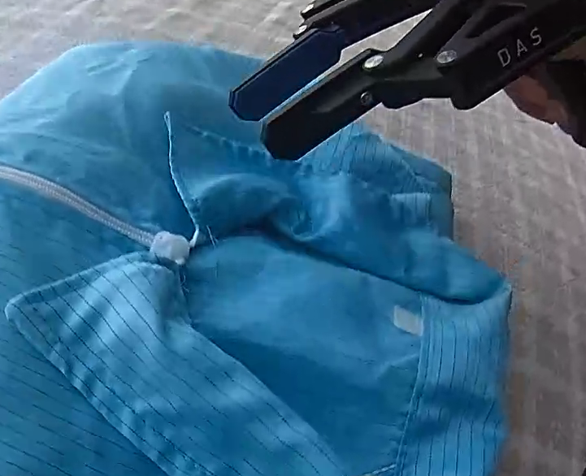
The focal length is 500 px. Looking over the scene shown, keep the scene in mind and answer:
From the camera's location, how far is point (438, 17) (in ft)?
0.475

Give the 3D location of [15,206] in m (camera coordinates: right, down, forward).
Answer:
(-0.104, -0.016, 0.171)

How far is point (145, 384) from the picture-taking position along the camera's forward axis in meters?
0.140

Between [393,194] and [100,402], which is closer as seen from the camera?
[100,402]

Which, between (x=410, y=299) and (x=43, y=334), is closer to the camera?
(x=43, y=334)

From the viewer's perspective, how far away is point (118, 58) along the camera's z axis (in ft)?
0.812

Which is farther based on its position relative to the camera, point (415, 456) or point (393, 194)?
point (393, 194)

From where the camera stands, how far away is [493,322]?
199mm

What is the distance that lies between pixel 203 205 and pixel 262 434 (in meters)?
0.091

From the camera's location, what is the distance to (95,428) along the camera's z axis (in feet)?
0.439

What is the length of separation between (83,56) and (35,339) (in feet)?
0.576

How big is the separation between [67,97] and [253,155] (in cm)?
9.3

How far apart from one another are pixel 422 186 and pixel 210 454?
0.178 meters

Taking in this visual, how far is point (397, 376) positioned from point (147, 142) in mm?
140

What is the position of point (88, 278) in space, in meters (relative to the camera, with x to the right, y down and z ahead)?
(-0.069, 0.012, 0.159)

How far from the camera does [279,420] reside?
14.1cm

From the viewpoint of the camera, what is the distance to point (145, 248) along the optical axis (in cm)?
17.8

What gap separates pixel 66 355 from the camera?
141 mm

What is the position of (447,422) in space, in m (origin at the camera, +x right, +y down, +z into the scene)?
(0.058, 0.063, 0.167)

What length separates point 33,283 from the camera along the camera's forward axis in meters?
0.156

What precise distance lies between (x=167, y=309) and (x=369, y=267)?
3.52 inches
